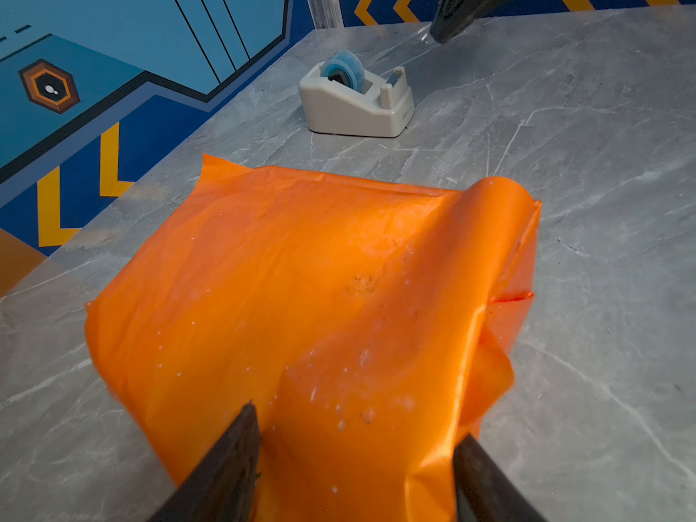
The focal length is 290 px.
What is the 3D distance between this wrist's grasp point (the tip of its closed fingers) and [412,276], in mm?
49

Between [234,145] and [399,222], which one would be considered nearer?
[399,222]

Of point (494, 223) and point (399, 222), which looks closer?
point (494, 223)

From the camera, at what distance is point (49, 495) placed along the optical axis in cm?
18.1

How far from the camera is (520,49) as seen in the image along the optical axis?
33.2 centimetres

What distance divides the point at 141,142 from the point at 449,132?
0.398 meters

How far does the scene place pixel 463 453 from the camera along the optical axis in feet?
0.241

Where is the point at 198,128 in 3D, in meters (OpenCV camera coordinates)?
(-0.218, -0.181, 0.424)

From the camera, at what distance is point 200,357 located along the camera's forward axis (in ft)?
0.381

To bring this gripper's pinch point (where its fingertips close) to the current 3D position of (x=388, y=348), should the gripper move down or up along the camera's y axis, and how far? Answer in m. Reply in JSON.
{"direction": "up", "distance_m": 0.025}

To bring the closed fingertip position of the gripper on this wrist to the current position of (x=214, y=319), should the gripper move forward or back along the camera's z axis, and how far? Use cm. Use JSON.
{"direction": "forward", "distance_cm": 2.8}

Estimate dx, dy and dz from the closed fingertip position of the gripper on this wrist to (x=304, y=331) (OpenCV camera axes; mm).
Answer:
(-16, -25, 11)

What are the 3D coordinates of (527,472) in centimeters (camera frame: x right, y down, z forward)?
(8.2, 9.0, 13.4)

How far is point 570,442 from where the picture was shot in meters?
0.136

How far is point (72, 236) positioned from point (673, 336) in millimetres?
556

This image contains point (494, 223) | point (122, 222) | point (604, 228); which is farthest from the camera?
point (122, 222)

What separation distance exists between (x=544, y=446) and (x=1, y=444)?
346mm

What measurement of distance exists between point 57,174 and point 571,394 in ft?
1.681

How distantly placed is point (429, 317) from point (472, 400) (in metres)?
0.022

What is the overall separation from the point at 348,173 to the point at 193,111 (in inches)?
12.28

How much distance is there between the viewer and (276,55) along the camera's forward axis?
528 millimetres

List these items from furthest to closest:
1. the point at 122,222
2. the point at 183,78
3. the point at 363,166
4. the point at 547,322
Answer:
the point at 183,78, the point at 122,222, the point at 363,166, the point at 547,322

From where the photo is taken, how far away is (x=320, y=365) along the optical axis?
96 mm

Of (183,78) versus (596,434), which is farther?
(183,78)

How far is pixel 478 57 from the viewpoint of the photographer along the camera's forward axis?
0.345 metres

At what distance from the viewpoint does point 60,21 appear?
1.005ft

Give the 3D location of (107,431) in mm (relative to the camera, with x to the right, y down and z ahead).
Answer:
(-159, 105, 195)
